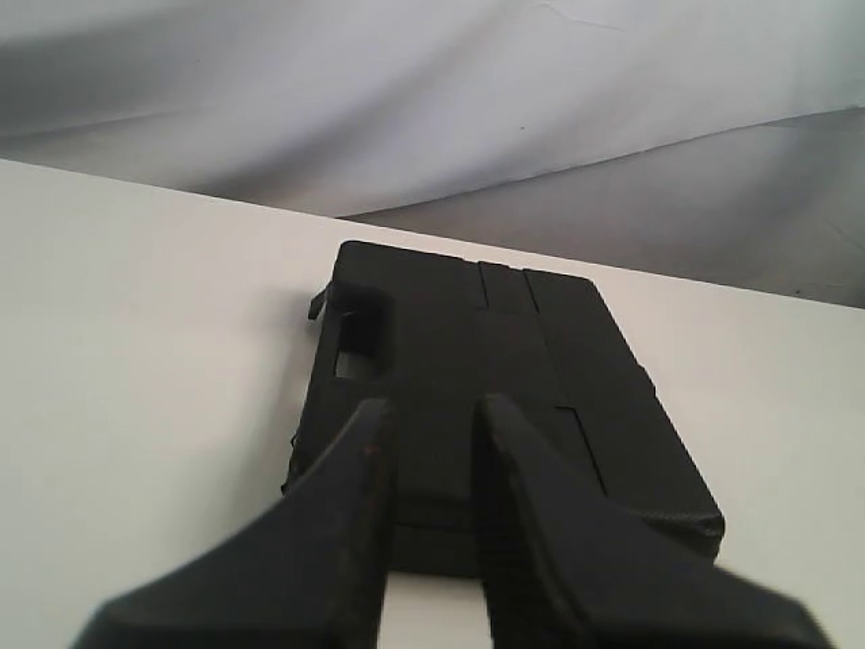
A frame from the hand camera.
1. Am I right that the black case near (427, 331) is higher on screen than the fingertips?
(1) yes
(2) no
1
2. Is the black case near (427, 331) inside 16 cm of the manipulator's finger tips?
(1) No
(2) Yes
1
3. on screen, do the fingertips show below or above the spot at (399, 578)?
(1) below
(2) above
2
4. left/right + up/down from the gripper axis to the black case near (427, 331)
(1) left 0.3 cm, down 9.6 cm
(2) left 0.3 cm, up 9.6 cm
1
